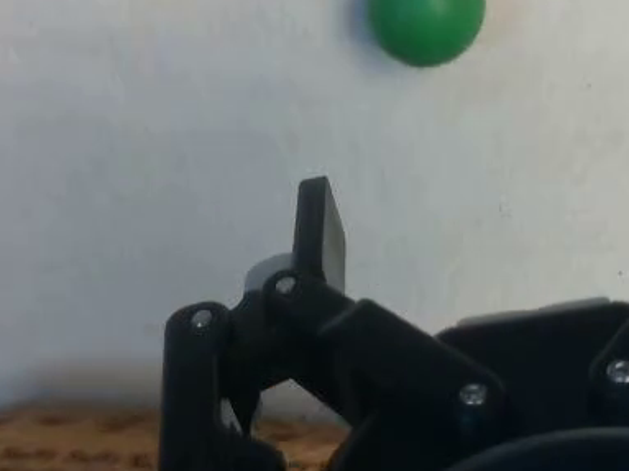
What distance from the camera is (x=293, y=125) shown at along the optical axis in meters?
0.393

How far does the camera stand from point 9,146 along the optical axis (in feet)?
1.292

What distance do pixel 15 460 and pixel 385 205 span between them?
0.576 ft

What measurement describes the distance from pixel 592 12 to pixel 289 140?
0.124 m

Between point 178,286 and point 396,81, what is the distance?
0.413 ft

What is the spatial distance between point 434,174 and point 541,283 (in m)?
0.072

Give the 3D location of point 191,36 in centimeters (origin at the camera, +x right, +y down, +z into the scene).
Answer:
(-4.5, -7.2, 37.6)

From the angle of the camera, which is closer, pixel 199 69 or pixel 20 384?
pixel 199 69

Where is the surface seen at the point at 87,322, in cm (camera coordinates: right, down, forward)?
(-9.6, 3.7, 43.1)

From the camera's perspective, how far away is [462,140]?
39.7cm

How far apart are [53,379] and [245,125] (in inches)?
5.79

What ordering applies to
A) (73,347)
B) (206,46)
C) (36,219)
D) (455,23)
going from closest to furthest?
(455,23) < (206,46) < (36,219) < (73,347)

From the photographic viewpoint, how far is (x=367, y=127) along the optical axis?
1.291 feet

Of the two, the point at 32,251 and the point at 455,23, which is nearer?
the point at 455,23

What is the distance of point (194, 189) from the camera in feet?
1.324

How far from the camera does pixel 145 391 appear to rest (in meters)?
0.450

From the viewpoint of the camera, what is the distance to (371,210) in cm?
41.0

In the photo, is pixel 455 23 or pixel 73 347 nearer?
pixel 455 23

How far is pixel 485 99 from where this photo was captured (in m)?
0.390

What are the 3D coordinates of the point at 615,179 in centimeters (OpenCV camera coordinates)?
(12.4, -2.3, 40.7)

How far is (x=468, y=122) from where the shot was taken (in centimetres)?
39.4

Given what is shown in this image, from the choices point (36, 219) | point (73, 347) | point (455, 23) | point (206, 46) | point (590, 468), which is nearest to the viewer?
point (590, 468)

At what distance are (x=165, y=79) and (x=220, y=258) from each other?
7.8 centimetres
